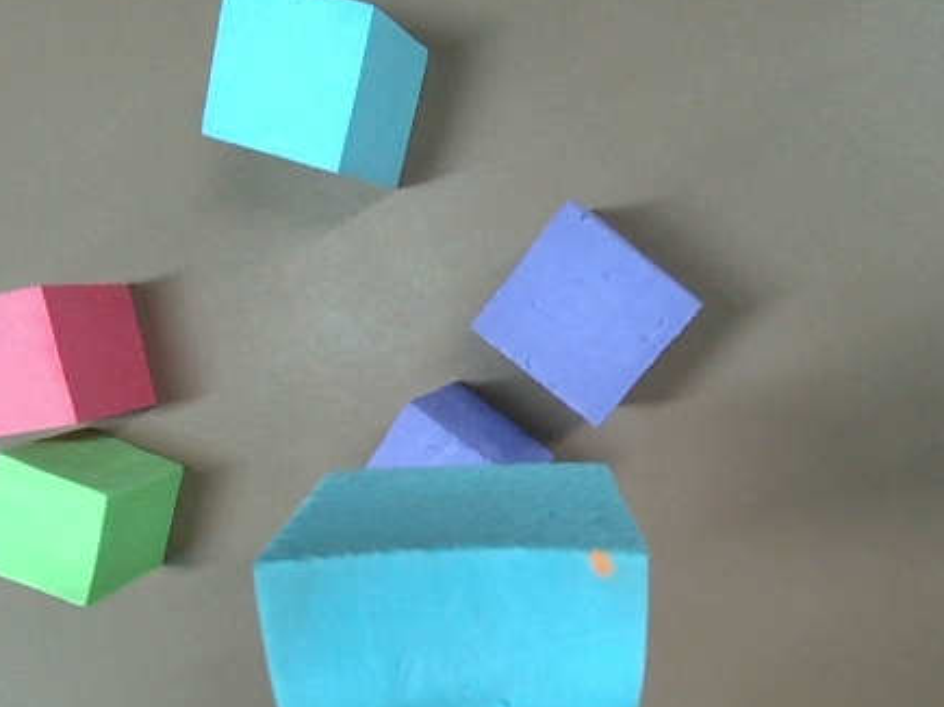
Prompt: The purple cube at (x=584, y=315) width (centimetres)?
Response: 6.0

Prompt: which one closer to camera, the light blue block at (x=454, y=612) or the light blue cube at (x=313, y=70)?
Response: light blue block

Prompt: Say the depth of the purple cube at (x=584, y=315). Report lengths in centimetres.
Response: 30.9

